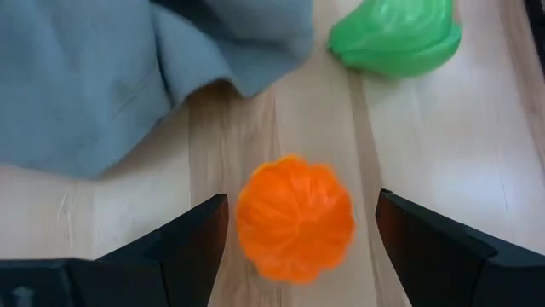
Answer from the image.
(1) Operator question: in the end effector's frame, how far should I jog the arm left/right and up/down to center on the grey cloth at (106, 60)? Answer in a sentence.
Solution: To center the grey cloth at (106, 60) on the tool axis, the gripper moves 69 mm left and 54 mm up.
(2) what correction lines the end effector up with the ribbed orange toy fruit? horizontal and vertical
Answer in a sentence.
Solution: Move the gripper 2 mm left and 5 mm down.
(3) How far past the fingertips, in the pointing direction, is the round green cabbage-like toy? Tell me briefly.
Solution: About 43 mm, forward only.
